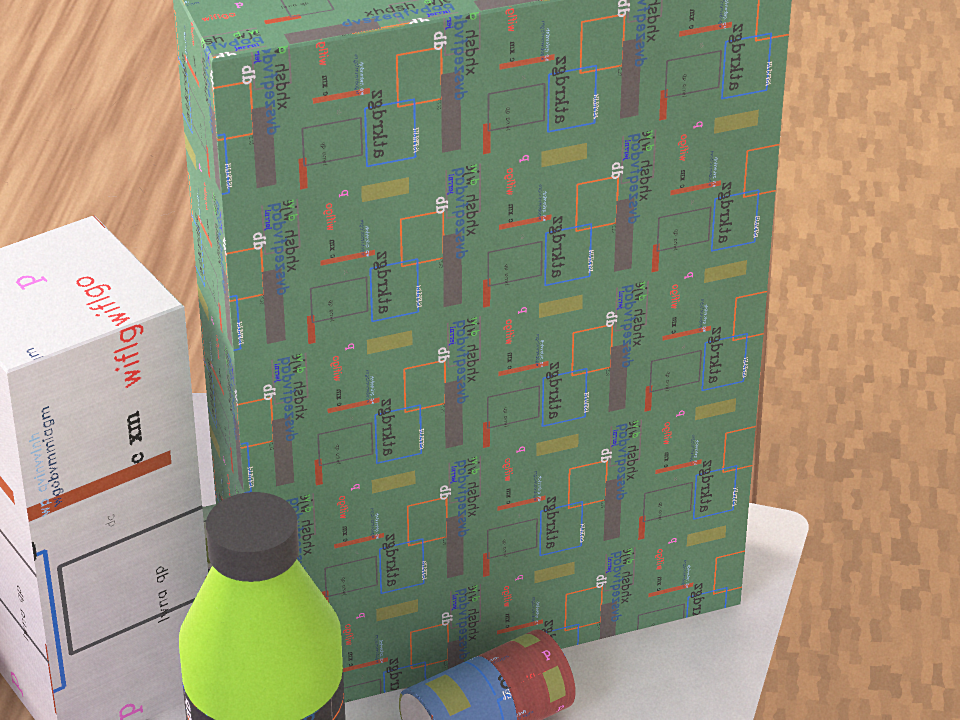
Of the bottle at pixel (259, 623) and the battery at pixel (497, 685), the one with the larger depth is the battery.
Of the spot at pixel (432, 86) and the spot at pixel (883, 467), the one with the larger depth is the spot at pixel (883, 467).
Of the spot at pixel (956, 341) and the spot at pixel (170, 344), the one with the larger depth is the spot at pixel (956, 341).
Of the spot at pixel (912, 318) and the spot at pixel (437, 703), the one with the larger depth is the spot at pixel (912, 318).
The distance from the camera to the spot at pixel (613, 543) is 994 mm.
